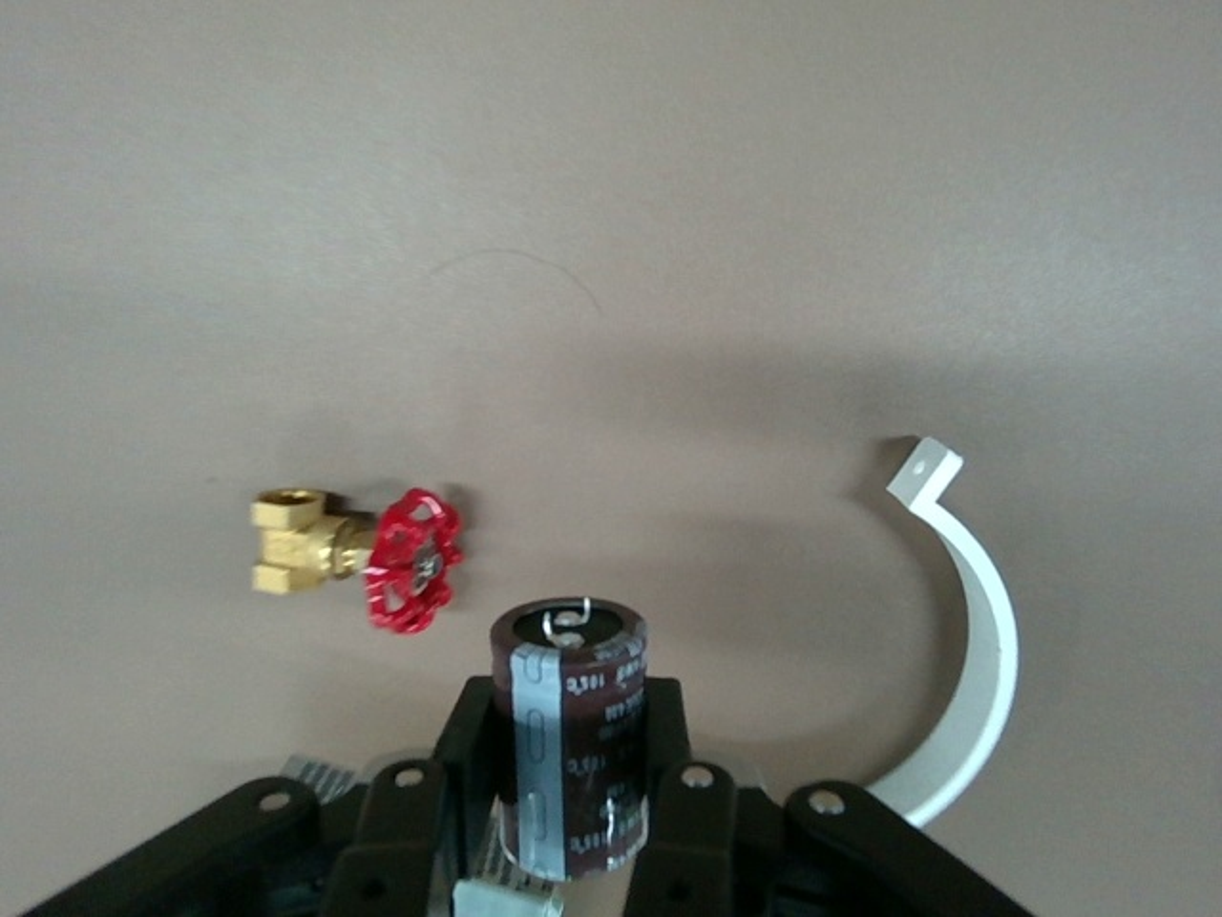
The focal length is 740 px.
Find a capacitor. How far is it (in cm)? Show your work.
Pixel: (573, 736)
Opposite edges: (568, 598), (571, 879)
Size in the image = sqrt((571 - 568)**2 + (879 - 598)**2) = 281 px
Actual size ~ 5.1 cm
Distance from the camera = focal length * actual size / size in the image = 740 * 5.1 / 281 = 13.4 cm
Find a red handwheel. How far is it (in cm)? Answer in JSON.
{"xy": [400, 551], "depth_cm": 24.8}
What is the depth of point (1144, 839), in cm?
32.3
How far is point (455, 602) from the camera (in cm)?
29.6
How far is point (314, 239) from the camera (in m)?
0.265
